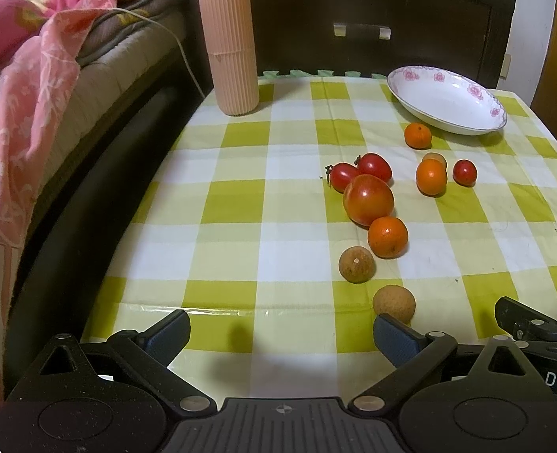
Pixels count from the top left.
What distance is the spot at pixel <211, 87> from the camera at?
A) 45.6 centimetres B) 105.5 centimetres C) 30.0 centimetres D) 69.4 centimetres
A)
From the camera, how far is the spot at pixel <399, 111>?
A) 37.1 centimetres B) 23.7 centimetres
A)
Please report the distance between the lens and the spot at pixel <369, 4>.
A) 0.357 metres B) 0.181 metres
A)
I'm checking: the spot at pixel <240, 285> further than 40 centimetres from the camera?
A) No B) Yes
A)
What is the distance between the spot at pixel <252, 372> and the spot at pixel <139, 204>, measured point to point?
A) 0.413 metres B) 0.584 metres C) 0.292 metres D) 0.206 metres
D)
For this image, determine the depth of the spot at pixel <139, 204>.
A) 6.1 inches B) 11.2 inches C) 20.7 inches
B)
